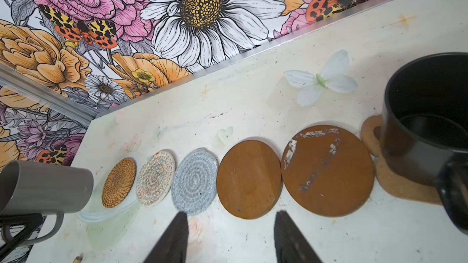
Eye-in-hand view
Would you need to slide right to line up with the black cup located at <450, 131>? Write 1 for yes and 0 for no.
1

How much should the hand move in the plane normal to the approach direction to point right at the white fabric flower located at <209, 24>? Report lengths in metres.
0.041 metres left; 0.044 metres up

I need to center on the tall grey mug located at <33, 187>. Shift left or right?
Left

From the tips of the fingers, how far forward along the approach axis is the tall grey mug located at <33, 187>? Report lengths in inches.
6.0 inches

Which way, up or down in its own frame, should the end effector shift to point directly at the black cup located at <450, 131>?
Down

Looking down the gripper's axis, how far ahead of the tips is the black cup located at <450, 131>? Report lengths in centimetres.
11.1 centimetres

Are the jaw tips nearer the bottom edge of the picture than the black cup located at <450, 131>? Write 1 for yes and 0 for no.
1

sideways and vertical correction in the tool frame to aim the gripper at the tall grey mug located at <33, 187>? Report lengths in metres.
0.285 metres left; 0.139 metres down

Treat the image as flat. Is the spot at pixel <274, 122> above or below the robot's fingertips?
Above

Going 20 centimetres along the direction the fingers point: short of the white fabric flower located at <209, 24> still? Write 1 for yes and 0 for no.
1

